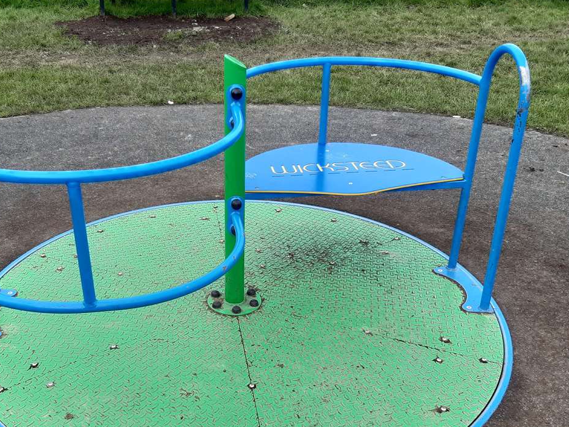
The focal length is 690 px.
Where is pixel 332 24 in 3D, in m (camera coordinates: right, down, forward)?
(0.56, -2.23, 8.31)

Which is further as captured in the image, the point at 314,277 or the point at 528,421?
the point at 314,277

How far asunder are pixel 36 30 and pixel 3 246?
494 centimetres

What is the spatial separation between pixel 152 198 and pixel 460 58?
4.08 m

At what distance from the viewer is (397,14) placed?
8.85 meters

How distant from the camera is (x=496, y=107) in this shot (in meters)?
5.77

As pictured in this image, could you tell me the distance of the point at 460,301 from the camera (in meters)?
3.28

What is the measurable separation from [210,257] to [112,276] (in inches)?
20.3

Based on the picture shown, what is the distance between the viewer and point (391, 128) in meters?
5.39

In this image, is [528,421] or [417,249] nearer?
[528,421]

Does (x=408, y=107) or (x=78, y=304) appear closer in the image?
(x=78, y=304)

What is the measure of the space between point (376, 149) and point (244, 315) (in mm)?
1262

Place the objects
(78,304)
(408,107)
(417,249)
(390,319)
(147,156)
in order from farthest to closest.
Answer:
(408,107) → (147,156) → (417,249) → (390,319) → (78,304)

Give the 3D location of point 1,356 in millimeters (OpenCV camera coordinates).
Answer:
(-1177, 595, 2765)

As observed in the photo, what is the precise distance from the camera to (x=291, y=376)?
2.72 metres

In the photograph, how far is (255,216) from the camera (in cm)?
406

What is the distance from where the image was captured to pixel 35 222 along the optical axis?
12.8ft

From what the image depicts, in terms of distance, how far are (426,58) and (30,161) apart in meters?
4.19

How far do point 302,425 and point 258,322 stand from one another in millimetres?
657

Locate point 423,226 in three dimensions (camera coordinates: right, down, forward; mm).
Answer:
(793, 74, 4038)

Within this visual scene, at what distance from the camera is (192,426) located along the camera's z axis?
2.45 metres

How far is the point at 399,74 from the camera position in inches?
264

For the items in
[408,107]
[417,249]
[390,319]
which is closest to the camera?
[390,319]
